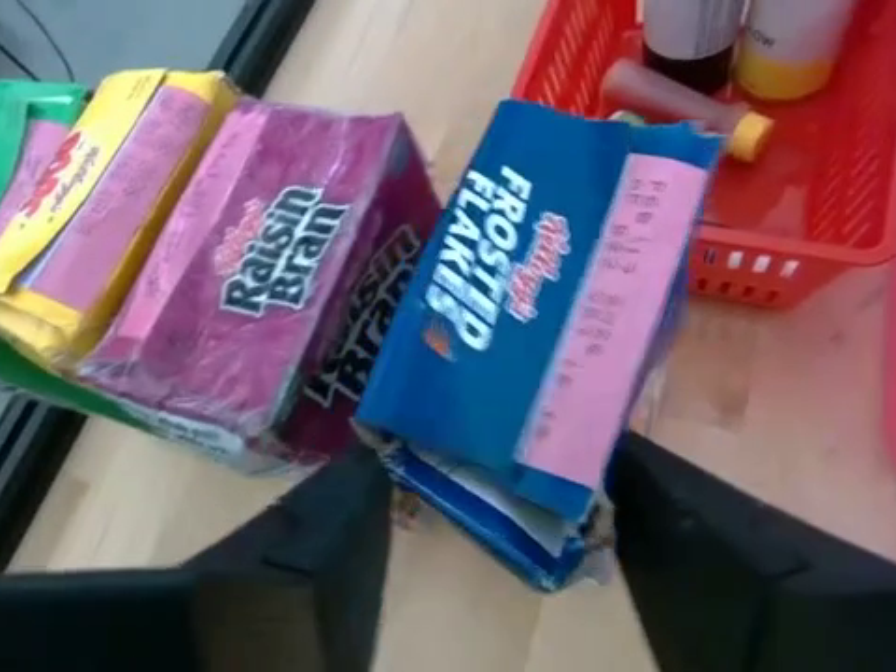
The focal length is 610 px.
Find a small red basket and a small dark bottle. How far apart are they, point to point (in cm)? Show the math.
Small red basket: pixel (801, 208), depth ≈ 21.3 cm
Small dark bottle: pixel (686, 45), depth ≈ 22.1 cm
Offset across the image ≈ 7.2 cm
Depth offset = 22.1 − 21.3 = 0.8 cm
Straight-line distance = √(offset across the image² + depth offset²) = √(7.2² + 0.8²) = 7.2 cm
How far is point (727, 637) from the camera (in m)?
0.067
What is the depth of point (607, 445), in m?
0.076
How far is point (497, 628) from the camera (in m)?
0.184
